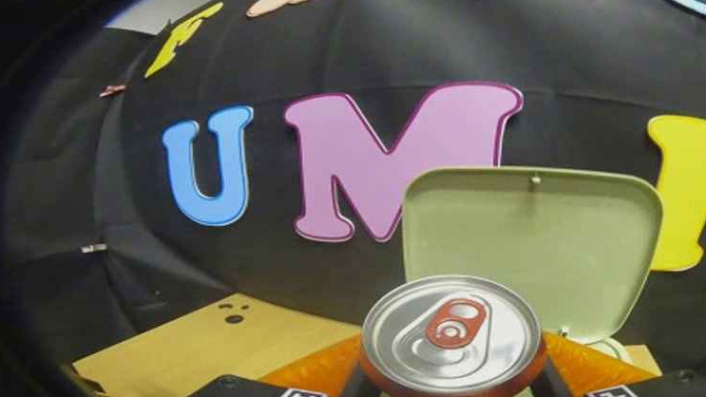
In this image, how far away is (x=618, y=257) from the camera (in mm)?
157

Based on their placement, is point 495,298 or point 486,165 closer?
point 495,298

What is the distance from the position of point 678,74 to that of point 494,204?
0.385 metres

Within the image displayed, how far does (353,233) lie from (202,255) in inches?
18.80

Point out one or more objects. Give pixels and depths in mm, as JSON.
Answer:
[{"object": "pop can", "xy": [452, 339], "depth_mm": 80}, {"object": "raised lid", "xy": [533, 238], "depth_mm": 195}]

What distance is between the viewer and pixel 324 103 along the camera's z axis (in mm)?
456

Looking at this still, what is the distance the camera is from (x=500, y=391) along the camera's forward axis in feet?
0.215

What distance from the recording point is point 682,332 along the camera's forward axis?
0.827 feet

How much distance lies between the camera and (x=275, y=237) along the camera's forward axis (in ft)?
2.037

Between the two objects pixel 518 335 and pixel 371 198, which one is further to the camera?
pixel 371 198

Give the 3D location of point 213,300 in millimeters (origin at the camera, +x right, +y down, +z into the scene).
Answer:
(-564, 403, 995)

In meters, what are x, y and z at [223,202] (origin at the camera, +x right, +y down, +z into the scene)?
(-0.295, 0.004, 0.630)

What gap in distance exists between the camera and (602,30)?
0.784 ft

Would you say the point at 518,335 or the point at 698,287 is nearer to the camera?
the point at 518,335

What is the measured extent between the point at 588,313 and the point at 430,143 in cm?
30.8

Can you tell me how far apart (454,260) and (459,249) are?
0.041ft

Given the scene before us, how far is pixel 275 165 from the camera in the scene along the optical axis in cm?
54.1

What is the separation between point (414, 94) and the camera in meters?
0.390
